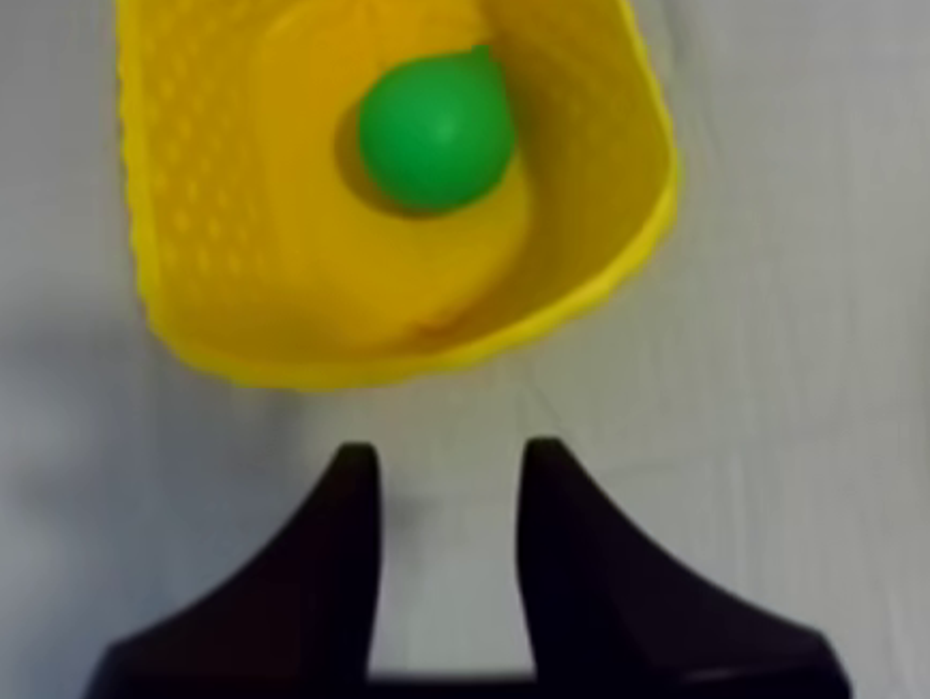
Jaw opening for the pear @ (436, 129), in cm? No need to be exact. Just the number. 7
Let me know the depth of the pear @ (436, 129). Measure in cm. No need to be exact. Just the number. 34
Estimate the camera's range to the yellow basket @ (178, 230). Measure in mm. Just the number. 302
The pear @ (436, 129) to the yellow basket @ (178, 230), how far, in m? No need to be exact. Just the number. 0.11
